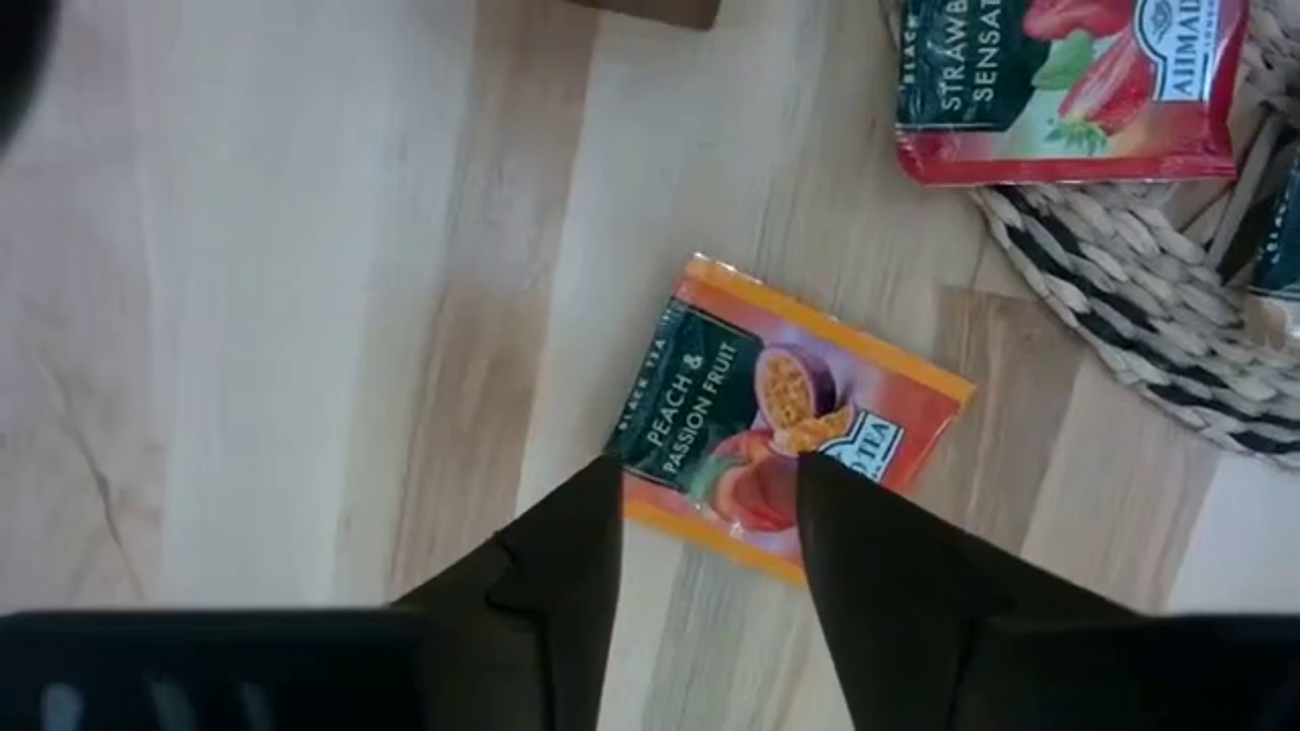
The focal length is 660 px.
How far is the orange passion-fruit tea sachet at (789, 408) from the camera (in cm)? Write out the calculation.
Actual size ≈ 6.4 cm
Edge pixels: (721, 550), (832, 319)
Size in the image = √((832 − 721)² + (550 − 319)²) = 256 px
Depth = focal length × actual size ÷ size in the image = 660 × 6.4 ÷ 256 = 16.5 cm
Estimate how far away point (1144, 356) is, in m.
0.160
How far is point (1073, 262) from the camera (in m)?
0.155
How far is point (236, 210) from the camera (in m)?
0.152
